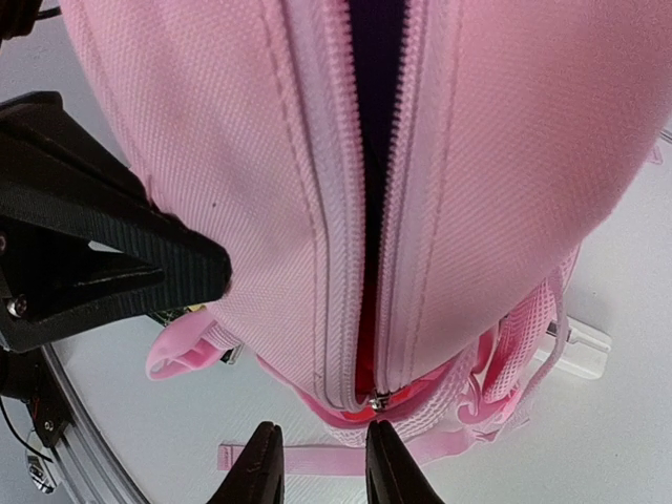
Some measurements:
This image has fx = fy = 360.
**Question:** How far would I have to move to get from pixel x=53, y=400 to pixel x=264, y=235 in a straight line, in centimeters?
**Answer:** 48.0 cm.

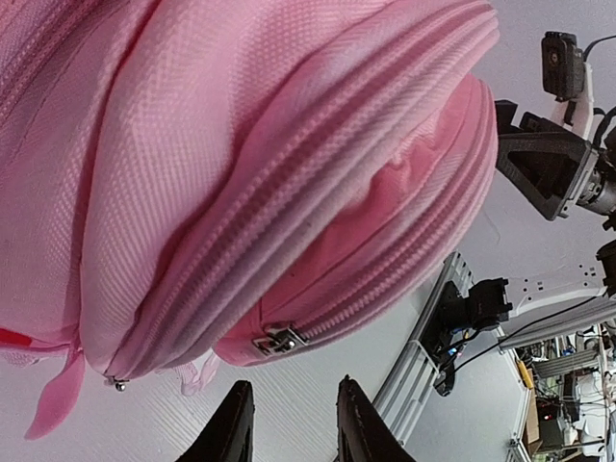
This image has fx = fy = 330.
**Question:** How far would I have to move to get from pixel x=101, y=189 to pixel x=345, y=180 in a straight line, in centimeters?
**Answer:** 4.8 cm.

